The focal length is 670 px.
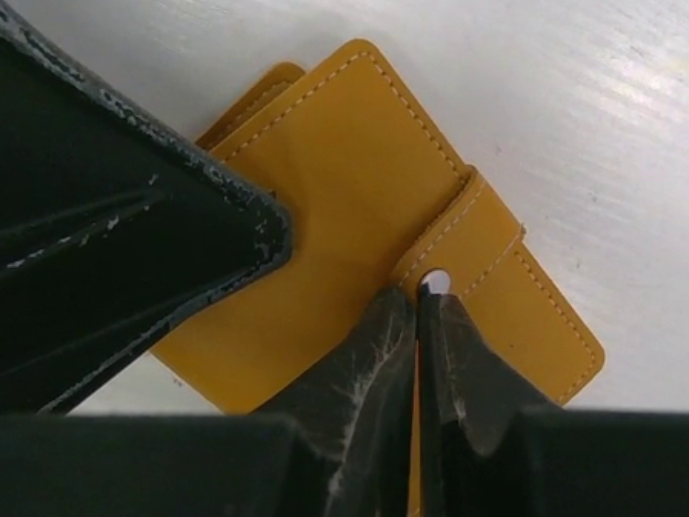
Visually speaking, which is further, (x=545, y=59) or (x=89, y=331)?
(x=545, y=59)

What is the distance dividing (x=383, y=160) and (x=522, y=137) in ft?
0.134

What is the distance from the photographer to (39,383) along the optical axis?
4.17 inches

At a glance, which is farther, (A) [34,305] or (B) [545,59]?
(B) [545,59]

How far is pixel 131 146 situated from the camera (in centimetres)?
10.8

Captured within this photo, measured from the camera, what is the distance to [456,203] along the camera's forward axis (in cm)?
14.7

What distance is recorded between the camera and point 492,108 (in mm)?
160

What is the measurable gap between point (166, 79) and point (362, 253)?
2.28 inches

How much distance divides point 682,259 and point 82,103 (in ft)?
0.516

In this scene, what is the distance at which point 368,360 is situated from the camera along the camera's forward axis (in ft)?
0.337

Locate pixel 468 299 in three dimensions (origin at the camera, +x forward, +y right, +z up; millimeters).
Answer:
(153, 29, -9)

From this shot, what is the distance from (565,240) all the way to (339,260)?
6.5 centimetres

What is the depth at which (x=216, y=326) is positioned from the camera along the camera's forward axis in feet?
0.494

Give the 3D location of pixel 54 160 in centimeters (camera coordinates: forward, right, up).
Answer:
(10.1, -4.1, 1.4)

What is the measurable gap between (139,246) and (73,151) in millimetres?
20

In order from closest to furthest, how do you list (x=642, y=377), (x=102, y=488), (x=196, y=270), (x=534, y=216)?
(x=102, y=488), (x=196, y=270), (x=534, y=216), (x=642, y=377)

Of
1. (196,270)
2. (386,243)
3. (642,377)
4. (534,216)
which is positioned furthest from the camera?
(642,377)

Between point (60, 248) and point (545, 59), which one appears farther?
point (545, 59)

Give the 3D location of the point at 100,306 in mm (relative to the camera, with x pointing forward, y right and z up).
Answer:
(113, -39, -8)

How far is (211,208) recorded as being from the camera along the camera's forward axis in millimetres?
123

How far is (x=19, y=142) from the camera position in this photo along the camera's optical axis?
0.315 ft

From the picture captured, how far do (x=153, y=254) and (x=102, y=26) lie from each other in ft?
0.197

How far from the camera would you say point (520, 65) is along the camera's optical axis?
0.514 feet
